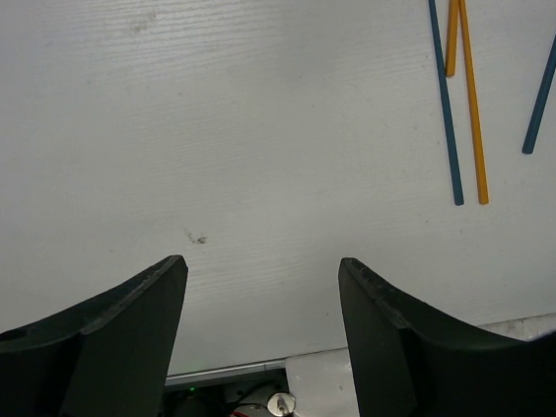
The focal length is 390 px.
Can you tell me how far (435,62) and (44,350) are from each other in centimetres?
35.4

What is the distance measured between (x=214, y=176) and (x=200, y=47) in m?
0.107

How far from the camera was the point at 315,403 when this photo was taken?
399 mm

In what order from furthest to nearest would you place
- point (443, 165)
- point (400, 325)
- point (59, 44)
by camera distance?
1. point (443, 165)
2. point (59, 44)
3. point (400, 325)

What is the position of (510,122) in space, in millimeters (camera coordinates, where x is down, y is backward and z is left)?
(-77, -347, -208)

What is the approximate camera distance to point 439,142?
0.347 meters

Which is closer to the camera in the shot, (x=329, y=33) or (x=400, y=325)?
(x=400, y=325)

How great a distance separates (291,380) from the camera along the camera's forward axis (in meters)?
0.391

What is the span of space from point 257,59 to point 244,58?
0.035ft

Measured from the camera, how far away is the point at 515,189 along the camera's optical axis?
0.361m

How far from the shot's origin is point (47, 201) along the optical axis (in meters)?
0.341

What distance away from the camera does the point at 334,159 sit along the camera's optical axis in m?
0.346

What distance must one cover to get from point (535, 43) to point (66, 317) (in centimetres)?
40.2

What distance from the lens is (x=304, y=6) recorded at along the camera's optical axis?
0.318m

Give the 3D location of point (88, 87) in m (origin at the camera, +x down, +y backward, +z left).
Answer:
(-0.101, -0.322, 0.159)

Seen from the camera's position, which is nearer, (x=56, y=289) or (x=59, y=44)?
(x=59, y=44)

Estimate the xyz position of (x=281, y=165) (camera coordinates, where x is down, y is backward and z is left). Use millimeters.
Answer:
(-38, -345, -3)

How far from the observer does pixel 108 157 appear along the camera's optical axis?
33.5 centimetres

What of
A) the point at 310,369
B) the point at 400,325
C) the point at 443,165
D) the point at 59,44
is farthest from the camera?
the point at 310,369

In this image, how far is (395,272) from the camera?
1.223 ft

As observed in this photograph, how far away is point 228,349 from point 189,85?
253mm

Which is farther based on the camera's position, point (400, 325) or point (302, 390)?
point (302, 390)

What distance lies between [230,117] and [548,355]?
31.6cm
